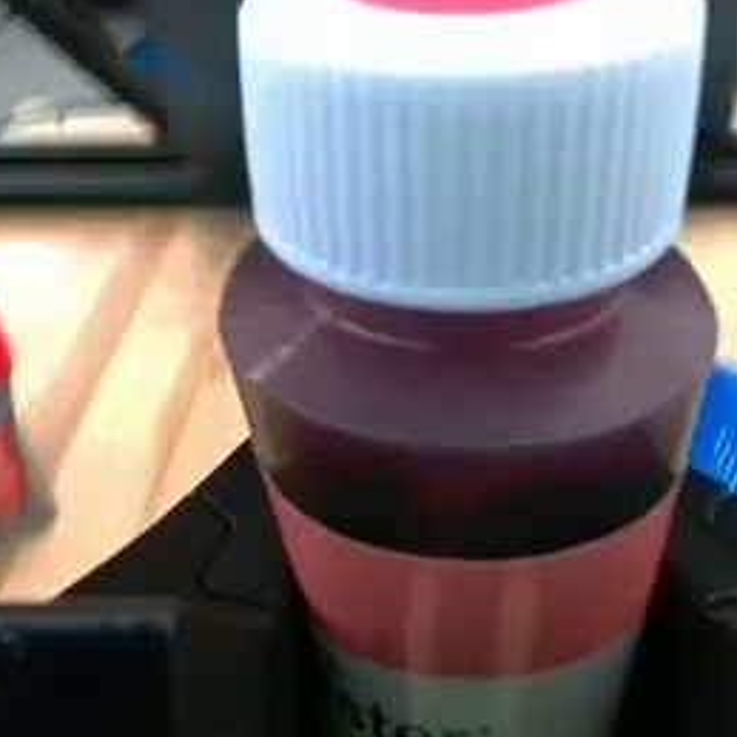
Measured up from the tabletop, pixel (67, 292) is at zero centimetres.
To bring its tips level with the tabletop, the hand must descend nineteen centimetres.
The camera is twenty-seven centimetres above the tabletop.
